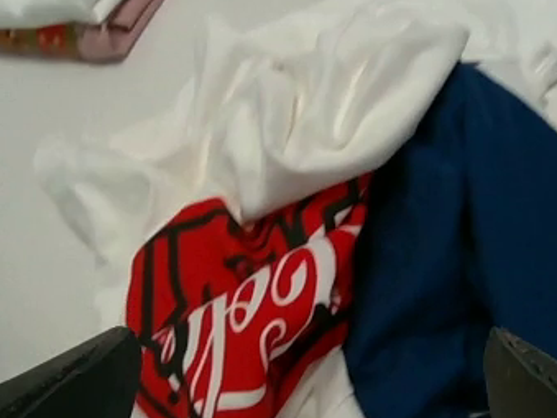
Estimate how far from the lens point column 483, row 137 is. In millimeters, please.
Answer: 341 millimeters
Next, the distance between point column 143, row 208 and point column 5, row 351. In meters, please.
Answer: 0.16 meters
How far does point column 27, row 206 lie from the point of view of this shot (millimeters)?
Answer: 584 millimeters
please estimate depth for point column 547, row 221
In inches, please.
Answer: 13 inches
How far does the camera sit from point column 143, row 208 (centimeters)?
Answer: 46 centimeters
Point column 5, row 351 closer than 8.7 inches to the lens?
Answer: no
